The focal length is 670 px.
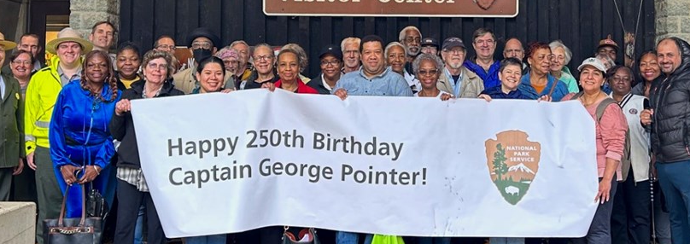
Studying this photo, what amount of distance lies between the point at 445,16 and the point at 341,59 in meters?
2.13

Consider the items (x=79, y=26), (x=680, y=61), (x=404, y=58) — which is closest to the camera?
(x=680, y=61)

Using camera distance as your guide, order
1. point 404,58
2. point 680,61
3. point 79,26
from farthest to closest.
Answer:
point 79,26, point 404,58, point 680,61

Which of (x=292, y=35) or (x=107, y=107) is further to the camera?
(x=292, y=35)

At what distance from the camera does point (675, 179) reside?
4.48 metres

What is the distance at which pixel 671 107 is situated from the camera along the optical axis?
4441mm

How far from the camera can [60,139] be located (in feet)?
15.2

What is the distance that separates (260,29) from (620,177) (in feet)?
13.4

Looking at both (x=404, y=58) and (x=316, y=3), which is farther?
(x=316, y=3)

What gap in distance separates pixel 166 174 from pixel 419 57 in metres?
1.94

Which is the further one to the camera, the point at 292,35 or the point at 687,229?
the point at 292,35

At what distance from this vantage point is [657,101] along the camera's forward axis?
4592 millimetres

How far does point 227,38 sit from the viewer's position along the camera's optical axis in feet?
24.3

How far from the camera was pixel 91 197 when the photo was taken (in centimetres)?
460

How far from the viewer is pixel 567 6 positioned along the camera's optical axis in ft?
24.1

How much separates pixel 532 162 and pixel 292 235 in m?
1.74

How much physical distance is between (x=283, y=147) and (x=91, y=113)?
51.3 inches

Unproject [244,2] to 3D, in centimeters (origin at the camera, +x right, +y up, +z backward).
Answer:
(-107, 128, -733)

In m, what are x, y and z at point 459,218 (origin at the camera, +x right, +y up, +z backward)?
(0.79, -0.67, -4.63)

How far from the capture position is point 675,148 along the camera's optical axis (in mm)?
4430

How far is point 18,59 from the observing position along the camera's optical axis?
226 inches

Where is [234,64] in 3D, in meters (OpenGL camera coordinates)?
(-0.91, 0.48, -5.66)

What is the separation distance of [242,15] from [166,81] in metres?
2.72
